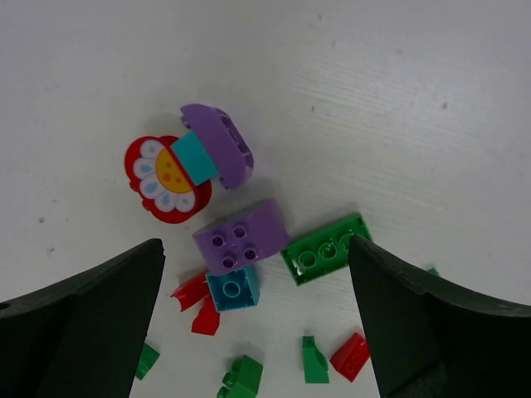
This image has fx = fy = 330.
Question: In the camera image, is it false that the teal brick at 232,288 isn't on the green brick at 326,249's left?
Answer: yes

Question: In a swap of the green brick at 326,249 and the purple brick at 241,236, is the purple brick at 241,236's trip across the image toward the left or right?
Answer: right

